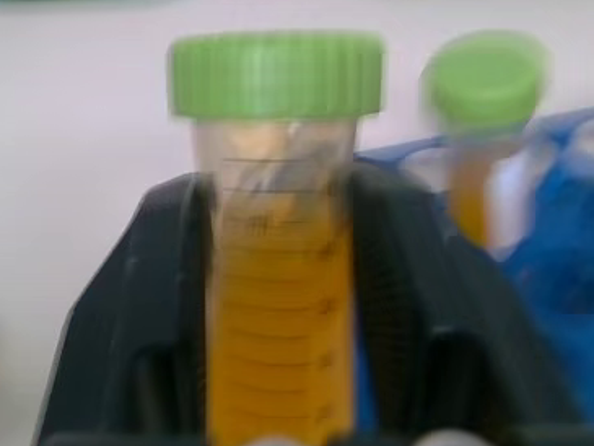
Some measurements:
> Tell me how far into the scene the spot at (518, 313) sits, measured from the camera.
0.074 m.
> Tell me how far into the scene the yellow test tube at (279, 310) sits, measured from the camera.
0.104 m.
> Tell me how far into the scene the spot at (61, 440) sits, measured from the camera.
0.060 m.
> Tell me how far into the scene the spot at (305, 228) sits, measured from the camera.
0.101 m.
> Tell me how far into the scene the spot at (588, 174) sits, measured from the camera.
0.240 m.
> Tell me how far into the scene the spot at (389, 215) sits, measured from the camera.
0.089 m.
